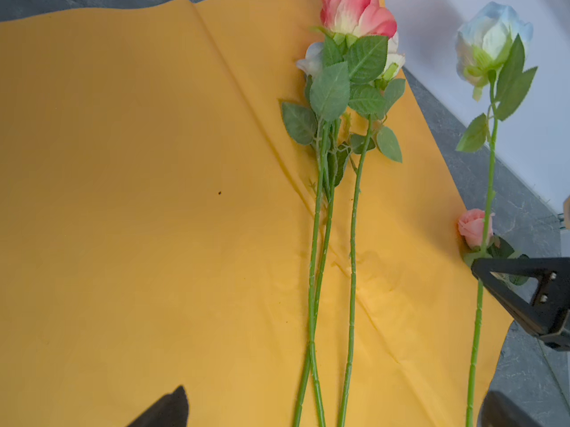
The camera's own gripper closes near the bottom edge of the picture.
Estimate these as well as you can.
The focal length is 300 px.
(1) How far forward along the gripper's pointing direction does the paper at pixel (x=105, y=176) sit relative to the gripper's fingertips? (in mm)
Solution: Looks like 166 mm.
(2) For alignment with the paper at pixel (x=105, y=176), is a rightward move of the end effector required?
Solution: no
